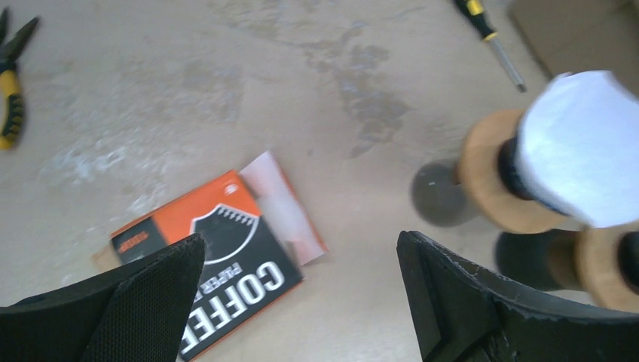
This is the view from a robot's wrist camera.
Q1. Say whether the white filter located at (578, 141) is less than 34 cm from the pincer tips.
A1. Yes

